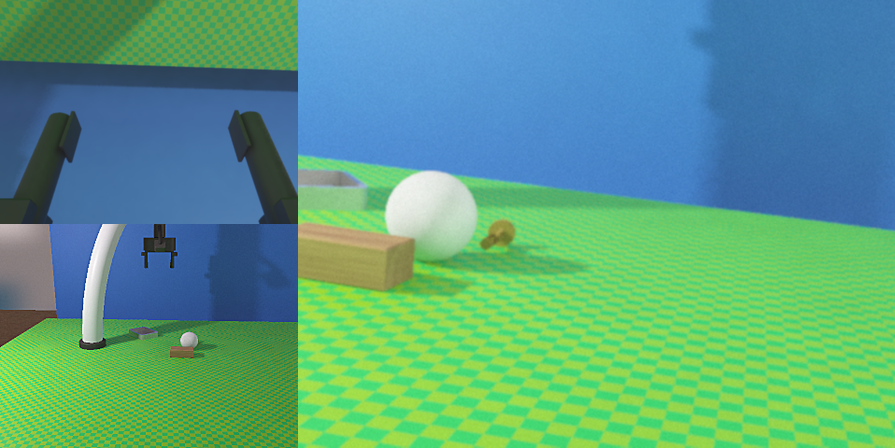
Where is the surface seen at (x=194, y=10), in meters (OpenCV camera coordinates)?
(0.068, -0.150, 0.310)

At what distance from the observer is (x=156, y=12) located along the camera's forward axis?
31.3 centimetres

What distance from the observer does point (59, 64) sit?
0.64m

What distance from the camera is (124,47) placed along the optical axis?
0.36 metres

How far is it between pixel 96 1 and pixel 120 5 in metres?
0.03

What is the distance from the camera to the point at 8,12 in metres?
0.32

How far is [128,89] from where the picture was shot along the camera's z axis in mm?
583

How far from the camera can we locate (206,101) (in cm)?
56.3

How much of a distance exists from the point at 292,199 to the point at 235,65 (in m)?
0.35

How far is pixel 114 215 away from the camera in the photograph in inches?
15.29

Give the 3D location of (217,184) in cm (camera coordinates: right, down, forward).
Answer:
(13.3, 13.7, 42.8)

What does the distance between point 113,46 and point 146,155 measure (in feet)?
0.76

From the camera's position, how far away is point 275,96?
0.59 meters

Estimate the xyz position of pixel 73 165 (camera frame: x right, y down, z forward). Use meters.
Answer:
(-0.149, 0.104, 0.443)

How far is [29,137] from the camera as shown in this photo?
0.48 meters
